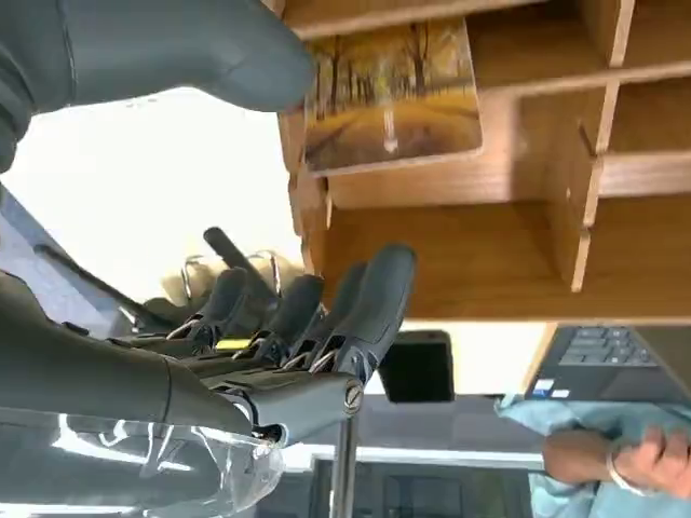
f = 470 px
At what distance from the camera does the point at (615, 414) appear? A rough figure will do. Answer in a sentence. From the lens, the point at (615, 414) is about 0.63 m away.
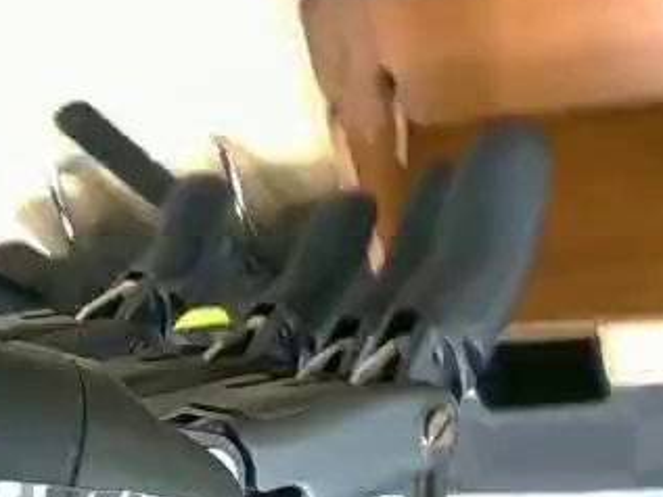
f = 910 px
At what distance from the camera does the point at (603, 214) appear? A rough figure will do. Answer in a sentence. From the lens, the point at (603, 214) is about 0.22 m away.
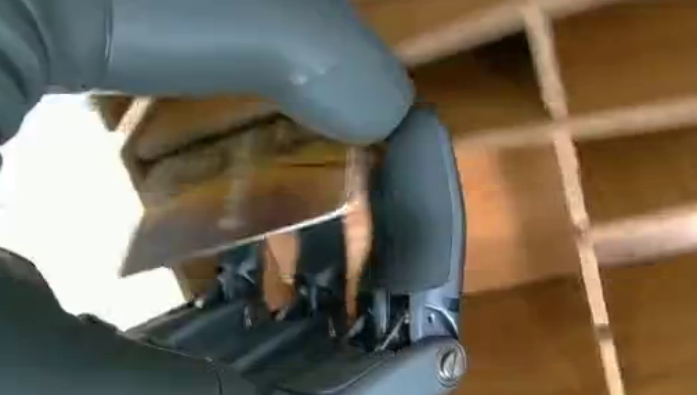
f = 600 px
At what distance from the camera does the point at (85, 300) appear? A rough figure will do. Answer in a sentence. From the lens, the point at (85, 300) is about 0.36 m away.
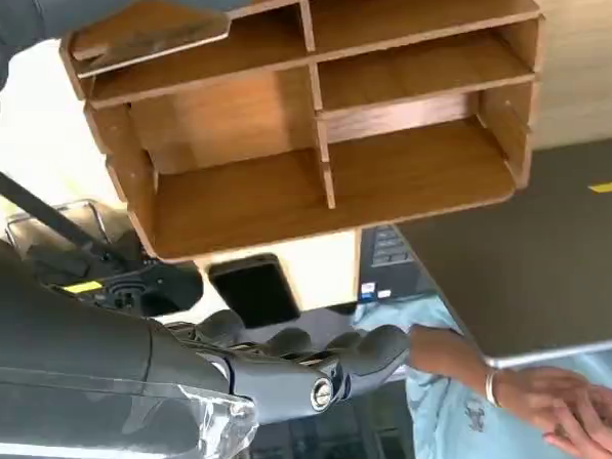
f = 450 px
At what distance from the camera does the point at (270, 31) appear? A rough figure will do. Answer in a sentence. From the lens, the point at (270, 31) is about 0.21 m away.
